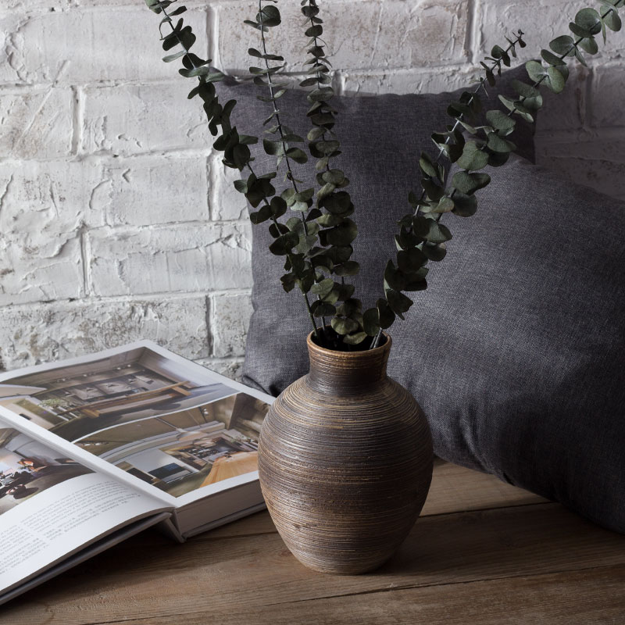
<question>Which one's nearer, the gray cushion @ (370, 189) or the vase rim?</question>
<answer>The vase rim</answer>
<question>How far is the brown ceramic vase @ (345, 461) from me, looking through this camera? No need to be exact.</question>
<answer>969 mm</answer>
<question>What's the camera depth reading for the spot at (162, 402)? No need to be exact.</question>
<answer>1295 mm</answer>
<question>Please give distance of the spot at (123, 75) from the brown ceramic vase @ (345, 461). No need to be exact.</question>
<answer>720 mm</answer>
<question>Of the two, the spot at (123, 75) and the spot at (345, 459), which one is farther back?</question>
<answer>The spot at (123, 75)</answer>
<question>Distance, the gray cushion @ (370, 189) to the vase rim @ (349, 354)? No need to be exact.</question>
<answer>367 mm</answer>
